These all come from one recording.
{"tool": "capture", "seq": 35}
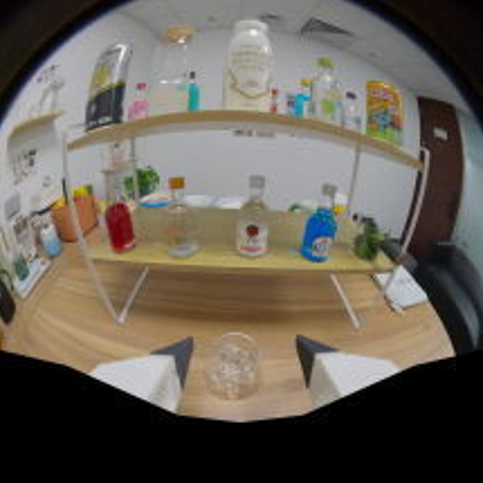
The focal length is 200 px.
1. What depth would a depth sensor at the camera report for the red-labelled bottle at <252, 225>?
roughly 22.3 cm
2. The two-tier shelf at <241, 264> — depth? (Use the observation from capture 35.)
roughly 23.6 cm
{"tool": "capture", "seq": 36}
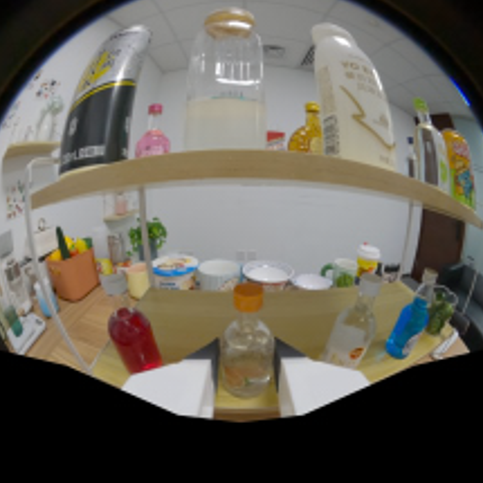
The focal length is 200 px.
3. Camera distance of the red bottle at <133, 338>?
roughly 11.6 cm
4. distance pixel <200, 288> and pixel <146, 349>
roughly 42.1 cm
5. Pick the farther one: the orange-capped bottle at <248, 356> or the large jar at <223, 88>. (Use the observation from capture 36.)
the orange-capped bottle
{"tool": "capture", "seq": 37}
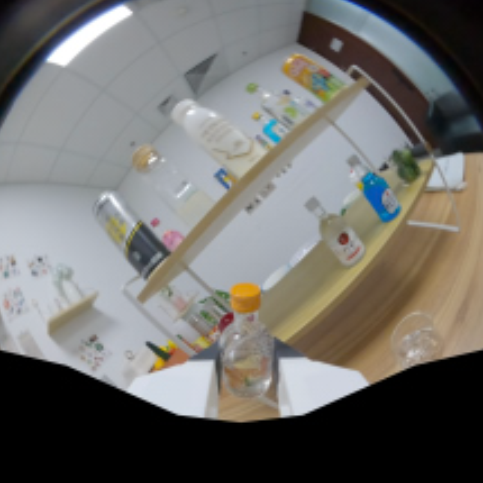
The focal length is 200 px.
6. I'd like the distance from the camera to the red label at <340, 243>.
roughly 21.3 cm
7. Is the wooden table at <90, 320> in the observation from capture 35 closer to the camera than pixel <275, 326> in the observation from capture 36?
nope
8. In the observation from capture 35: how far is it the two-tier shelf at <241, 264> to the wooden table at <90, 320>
roughly 34.7 cm
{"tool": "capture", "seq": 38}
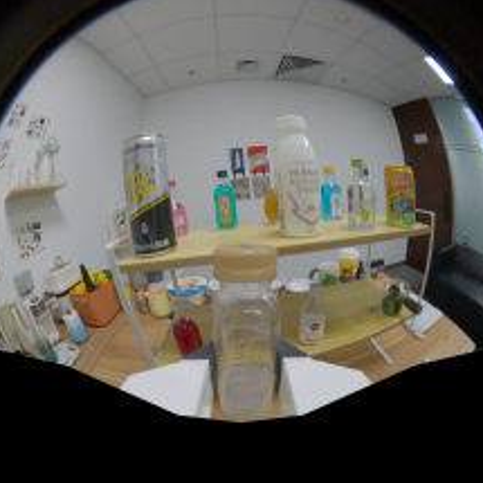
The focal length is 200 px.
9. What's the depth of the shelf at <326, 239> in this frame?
roughly 20.1 cm
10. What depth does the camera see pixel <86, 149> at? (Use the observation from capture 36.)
roughly 7.4 cm
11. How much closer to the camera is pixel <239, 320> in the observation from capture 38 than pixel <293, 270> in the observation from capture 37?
29.3 cm
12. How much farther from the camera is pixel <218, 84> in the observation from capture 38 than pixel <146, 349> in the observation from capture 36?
157.9 cm
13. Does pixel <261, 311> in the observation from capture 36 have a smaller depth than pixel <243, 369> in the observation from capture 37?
nope
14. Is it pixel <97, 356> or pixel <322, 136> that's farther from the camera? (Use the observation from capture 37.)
pixel <322, 136>
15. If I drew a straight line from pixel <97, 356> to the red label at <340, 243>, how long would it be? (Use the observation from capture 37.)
roughly 106.5 cm
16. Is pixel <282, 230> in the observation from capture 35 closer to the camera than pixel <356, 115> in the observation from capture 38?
yep
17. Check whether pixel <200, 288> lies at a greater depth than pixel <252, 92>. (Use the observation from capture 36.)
yep
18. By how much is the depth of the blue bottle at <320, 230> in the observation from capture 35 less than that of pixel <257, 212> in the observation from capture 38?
182.3 cm
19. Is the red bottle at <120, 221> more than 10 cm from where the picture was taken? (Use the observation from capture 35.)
yep
